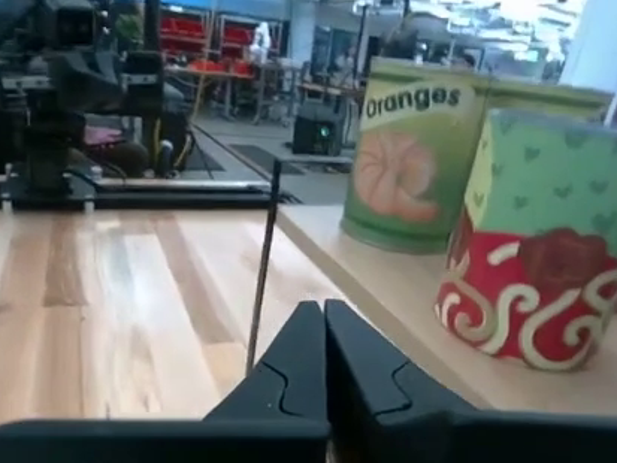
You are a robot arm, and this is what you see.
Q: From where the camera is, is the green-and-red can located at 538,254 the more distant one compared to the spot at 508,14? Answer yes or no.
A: No.
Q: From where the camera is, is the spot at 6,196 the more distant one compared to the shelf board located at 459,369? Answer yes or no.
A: Yes.
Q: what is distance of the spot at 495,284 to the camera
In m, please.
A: It's 0.183 m away.
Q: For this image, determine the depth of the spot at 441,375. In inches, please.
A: Estimated at 7.0 in.
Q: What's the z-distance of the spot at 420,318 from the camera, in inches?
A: Somewhere near 8.1 in.
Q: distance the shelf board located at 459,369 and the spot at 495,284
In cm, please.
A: It comes to 3.4 cm.
